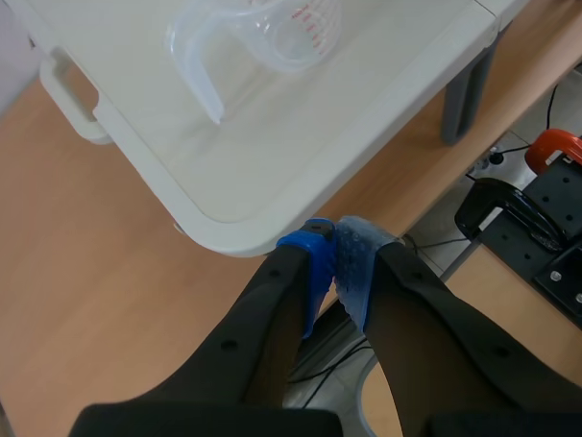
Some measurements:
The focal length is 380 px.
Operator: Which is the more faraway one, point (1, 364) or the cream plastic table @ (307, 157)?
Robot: Point (1, 364) is the farther one.
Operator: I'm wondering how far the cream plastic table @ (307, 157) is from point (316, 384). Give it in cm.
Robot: Around 93.5cm.
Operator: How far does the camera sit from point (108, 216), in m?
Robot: Depth: 0.598m.
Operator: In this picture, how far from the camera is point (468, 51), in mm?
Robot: That's 267mm.
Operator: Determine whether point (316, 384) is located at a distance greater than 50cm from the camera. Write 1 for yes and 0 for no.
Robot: 1
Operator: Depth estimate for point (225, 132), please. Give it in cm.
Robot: Depth: 30.8cm.
